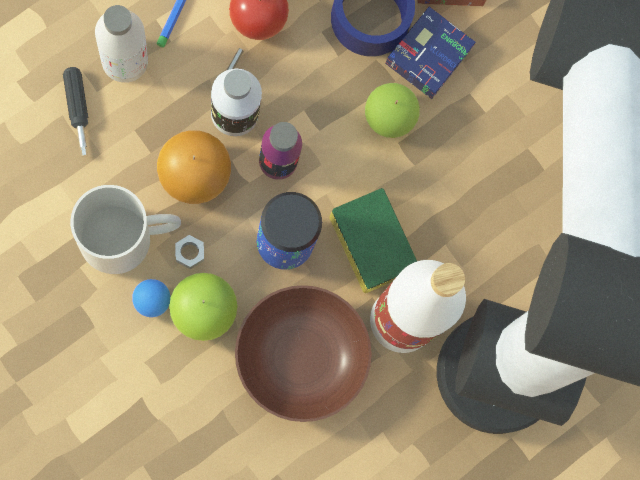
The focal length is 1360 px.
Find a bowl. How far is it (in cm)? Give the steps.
Position in the image: (303, 353)
Opposite edges: (255, 305), (351, 401)
Size in pixels = sqrt((351 - 255)**2 + (401 - 305)**2) = 136 px
Physical size ~ 15.1 cm
Depth = focal length * physical size / size in pixels = 1360 * 15.1 / 136 = 151.0 cm
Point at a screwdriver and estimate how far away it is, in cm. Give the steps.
Position in the image: (76, 104)
Opposite edges: (71, 67), (84, 156)
Size in pixels = sqrt((84 - 71)**2 + (156 - 67)**2) = 90 px
Physical size ~ 10.5 cm
Depth = focal length * physical size / size in pixels = 1360 * 10.5 / 90 = 158.7 cm
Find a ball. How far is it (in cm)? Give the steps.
Position in the image: (151, 298)
Opposite edges: (138, 284), (164, 310)
Size in pixels = sqrt((164 - 138)**2 + (310 - 284)**2) = 37 px
Physical size ~ 4.1 cm
Depth = focal length * physical size / size in pixels = 1360 * 4.1 / 37 = 150.7 cm
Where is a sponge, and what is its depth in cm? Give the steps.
Position in the image: (372, 239)
Opposite edges: (346, 252), (401, 227)
Size in pixels = sqrt((401 - 346)**2 + (252 - 227)**2) = 60 px
Physical size ~ 6.9 cm
Depth = focal length * physical size / size in pixels = 1360 * 6.9 / 60 = 156.4 cm
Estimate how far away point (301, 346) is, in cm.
154.6
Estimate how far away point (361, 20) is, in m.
1.630
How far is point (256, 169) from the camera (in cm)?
158.5
